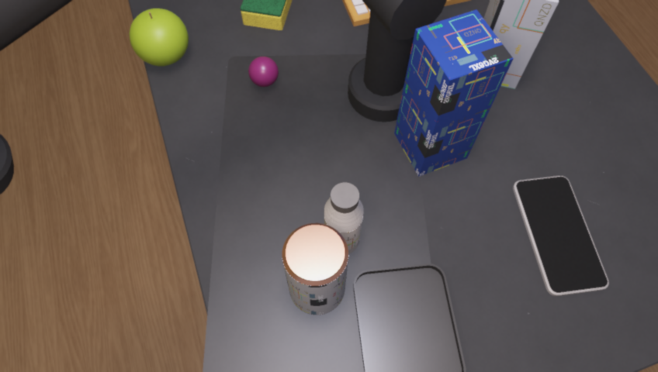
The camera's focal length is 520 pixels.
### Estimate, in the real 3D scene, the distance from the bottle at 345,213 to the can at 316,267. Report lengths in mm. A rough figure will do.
74

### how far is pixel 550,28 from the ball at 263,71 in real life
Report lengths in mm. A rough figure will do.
457

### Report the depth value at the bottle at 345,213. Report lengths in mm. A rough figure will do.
552

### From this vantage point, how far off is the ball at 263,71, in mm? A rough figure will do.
727

